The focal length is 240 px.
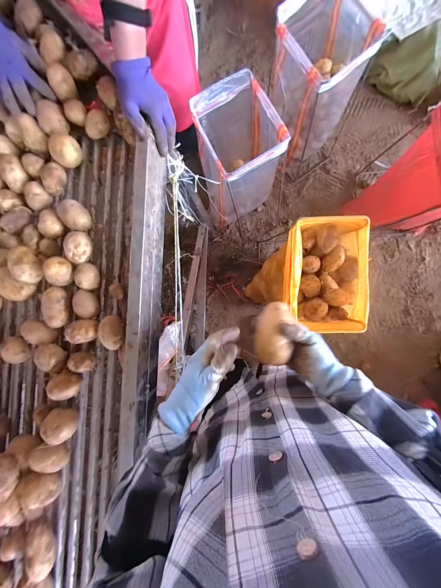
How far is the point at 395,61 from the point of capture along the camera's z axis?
970 mm

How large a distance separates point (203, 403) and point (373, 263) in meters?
1.160

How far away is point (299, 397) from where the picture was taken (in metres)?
0.422

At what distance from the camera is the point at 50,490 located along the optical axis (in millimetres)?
467

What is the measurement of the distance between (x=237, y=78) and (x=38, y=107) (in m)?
0.510

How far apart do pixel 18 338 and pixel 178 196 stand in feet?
1.669

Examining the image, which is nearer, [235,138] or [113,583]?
[113,583]

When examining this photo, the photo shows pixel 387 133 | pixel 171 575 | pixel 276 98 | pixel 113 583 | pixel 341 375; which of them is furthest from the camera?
pixel 387 133

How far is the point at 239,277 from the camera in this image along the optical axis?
4.063 feet

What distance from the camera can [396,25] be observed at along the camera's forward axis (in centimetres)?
89.3

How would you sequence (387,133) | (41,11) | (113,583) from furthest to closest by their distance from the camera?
(387,133) → (41,11) → (113,583)

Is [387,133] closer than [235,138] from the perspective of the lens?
No

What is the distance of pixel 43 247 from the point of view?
1.695ft

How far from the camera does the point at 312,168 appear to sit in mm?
1172

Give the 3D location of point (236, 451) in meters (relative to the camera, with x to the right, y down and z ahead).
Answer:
(0.018, 0.181, 0.277)

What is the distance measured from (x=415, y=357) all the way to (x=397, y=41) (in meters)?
1.300

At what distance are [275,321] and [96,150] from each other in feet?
1.744

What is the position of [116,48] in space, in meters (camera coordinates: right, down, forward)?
(-0.172, -0.404, 0.398)

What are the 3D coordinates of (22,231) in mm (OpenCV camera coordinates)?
(-436, -137, 532)

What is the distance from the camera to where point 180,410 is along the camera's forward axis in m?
0.330

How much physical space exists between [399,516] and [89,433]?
54.2 centimetres

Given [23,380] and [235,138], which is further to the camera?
[235,138]

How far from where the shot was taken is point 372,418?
350 mm
